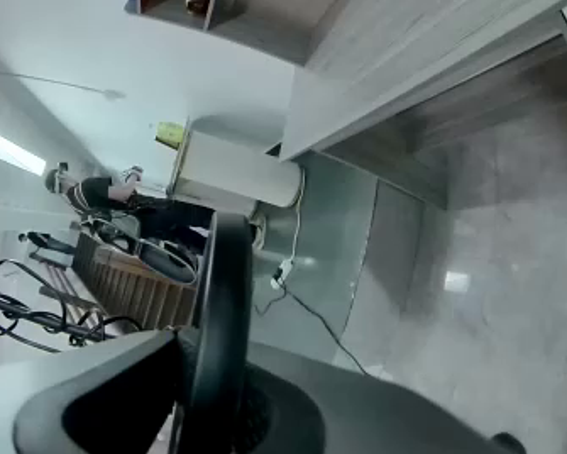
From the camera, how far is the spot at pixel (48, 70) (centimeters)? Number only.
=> 99.4
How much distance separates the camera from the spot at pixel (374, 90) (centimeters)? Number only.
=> 46.5
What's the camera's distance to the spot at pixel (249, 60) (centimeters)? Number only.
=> 101.0
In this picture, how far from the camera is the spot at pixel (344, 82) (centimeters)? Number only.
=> 56.4
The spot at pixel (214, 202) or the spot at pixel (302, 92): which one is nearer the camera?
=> spot at pixel (302, 92)
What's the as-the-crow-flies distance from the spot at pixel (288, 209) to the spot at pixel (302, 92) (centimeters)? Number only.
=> 98.3
